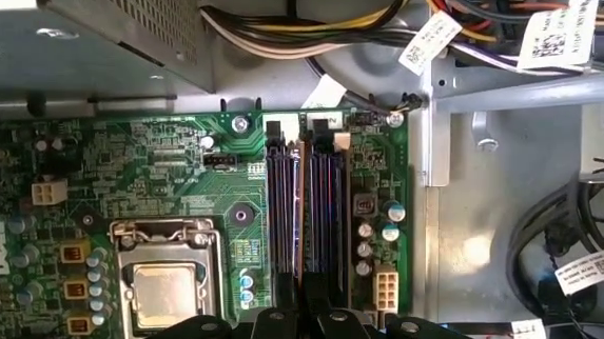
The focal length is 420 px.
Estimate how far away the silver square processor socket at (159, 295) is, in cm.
20.3
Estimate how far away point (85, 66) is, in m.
0.10
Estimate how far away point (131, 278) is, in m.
0.20
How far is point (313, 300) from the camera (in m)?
0.14
